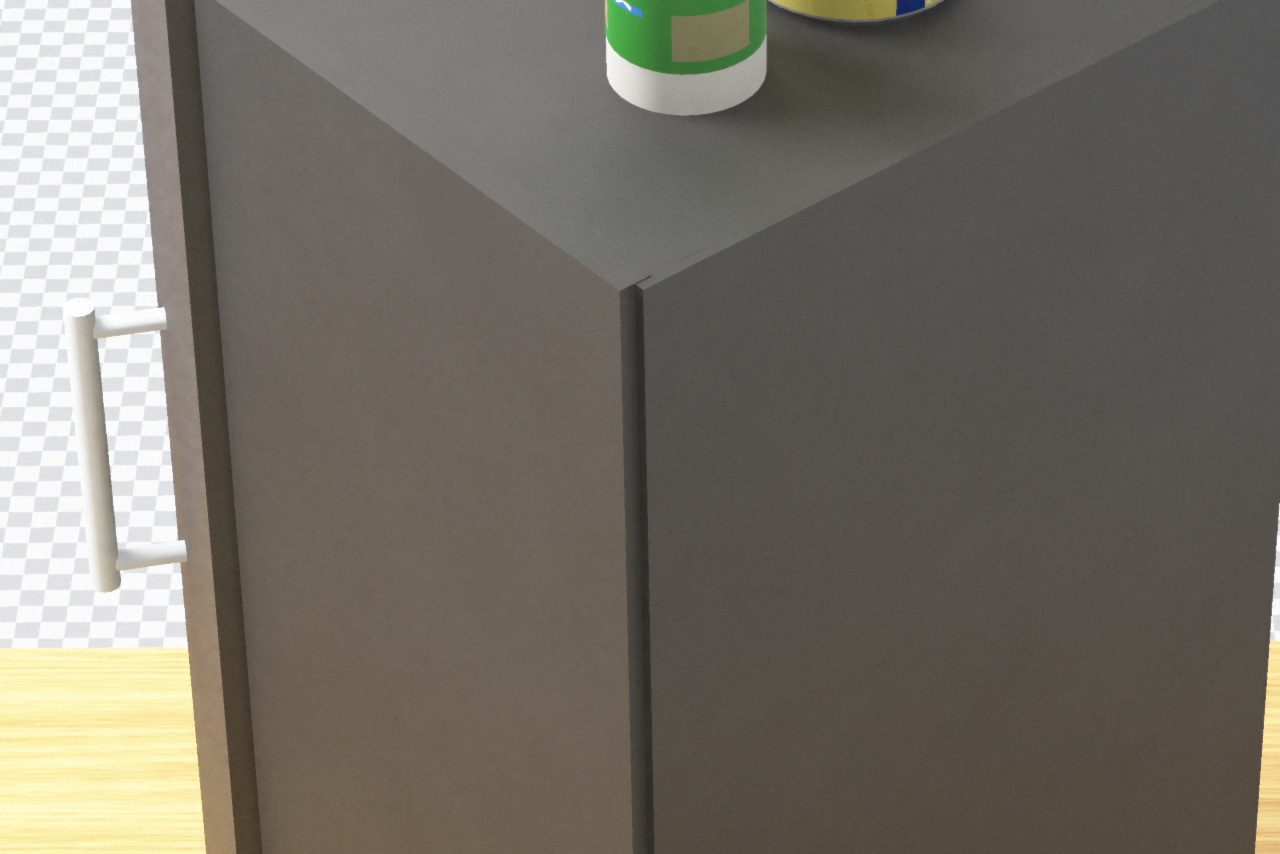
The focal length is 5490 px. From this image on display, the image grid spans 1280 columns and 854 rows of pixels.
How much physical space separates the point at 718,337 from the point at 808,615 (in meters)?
0.13

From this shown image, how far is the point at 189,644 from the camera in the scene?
2063 millimetres

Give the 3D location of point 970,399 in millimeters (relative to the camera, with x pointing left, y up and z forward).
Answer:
(-104, 9, 1730)

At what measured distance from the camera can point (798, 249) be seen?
1.64 meters

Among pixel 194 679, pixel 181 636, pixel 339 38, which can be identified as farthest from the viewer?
pixel 181 636

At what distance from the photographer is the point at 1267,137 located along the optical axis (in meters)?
1.77

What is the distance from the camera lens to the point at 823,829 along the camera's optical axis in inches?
70.52

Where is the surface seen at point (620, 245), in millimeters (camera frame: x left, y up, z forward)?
(6, 53, 1618)

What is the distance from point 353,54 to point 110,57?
2.26m

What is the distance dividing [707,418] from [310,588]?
0.24 m

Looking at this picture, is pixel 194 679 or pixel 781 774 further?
pixel 194 679

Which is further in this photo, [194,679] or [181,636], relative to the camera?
[181,636]

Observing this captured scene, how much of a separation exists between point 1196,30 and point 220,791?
0.51 meters

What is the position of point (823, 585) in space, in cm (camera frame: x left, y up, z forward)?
(-5.8, -5.0, 172.7)

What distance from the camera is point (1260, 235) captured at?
1.79 metres

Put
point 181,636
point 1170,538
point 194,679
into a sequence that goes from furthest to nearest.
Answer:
point 181,636
point 194,679
point 1170,538

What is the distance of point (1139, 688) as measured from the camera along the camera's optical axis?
73.74 inches

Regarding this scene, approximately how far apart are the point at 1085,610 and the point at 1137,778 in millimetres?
96

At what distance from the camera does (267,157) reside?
1.74m

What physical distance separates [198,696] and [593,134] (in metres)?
0.46

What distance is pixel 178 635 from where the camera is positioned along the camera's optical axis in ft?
11.24

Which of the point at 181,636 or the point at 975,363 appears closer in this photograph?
the point at 975,363

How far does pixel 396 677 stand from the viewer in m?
1.82
